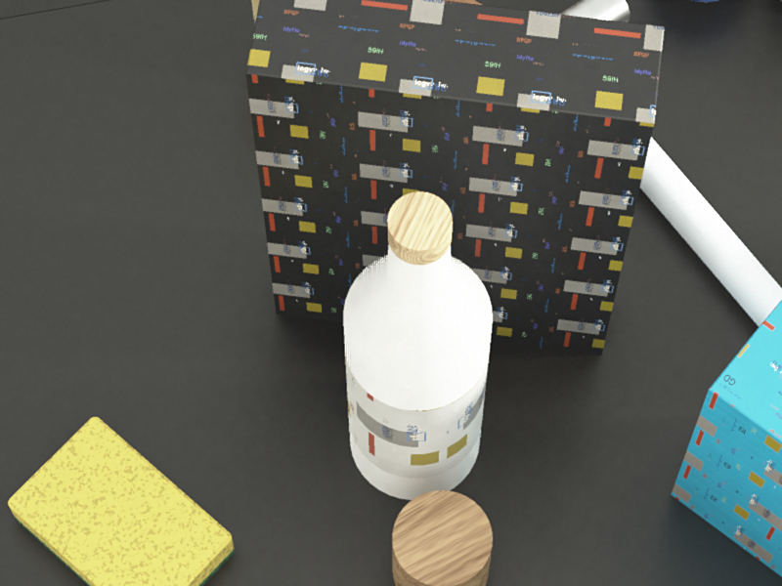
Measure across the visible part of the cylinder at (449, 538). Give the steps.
True size ≈ 5.5 cm
Opposite edges: (392, 538), (492, 538)
Apparent size = 492 - 392 = 100 px
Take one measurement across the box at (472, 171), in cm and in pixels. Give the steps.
True size ≈ 19.5 cm
Opposite edges: (255, 145), (637, 191)
Apparent size = √((637 - 255)² + (191 - 145)²) = 385 px
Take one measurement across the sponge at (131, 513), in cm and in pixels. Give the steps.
True size ≈ 7.4 cm
Opposite edges: (77, 576), (164, 477)
Apparent size = √((164 - 77)² + (576 - 477)²) = 132 px
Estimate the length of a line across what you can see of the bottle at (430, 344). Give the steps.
True size ≈ 7.3 cm
Opposite edges: (345, 348), (489, 342)
Apparent size = √((489 - 345)² + (348 - 342)²) = 144 px
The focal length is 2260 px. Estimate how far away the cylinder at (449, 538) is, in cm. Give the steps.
Distance from the camera = focal length · true size / apparent size = 2260 · 5.5 / 100 = 124.3 cm
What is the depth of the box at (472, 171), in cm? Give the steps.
Distance from the camera = focal length · true size / apparent size = 2260 · 19.5 / 385 = 114.5 cm
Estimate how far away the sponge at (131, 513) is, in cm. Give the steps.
Distance from the camera = focal length · true size / apparent size = 2260 · 7.4 / 132 = 126.7 cm
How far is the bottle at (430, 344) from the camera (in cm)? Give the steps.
Distance from the camera = focal length · true size / apparent size = 2260 · 7.3 / 144 = 114.6 cm
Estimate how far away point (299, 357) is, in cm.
134.5
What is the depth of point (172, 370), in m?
1.34
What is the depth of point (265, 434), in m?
1.33
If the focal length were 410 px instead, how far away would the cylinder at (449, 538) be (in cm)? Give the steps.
Distance from the camera = focal length · true size / apparent size = 410 · 5.5 / 100 = 22.6 cm
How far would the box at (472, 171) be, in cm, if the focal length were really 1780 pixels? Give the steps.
Distance from the camera = focal length · true size / apparent size = 1780 · 19.5 / 385 = 90.2 cm
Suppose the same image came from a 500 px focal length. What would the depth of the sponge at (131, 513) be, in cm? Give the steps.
Distance from the camera = focal length · true size / apparent size = 500 · 7.4 / 132 = 28.0 cm
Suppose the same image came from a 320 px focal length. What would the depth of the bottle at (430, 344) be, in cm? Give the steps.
Distance from the camera = focal length · true size / apparent size = 320 · 7.3 / 144 = 16.2 cm
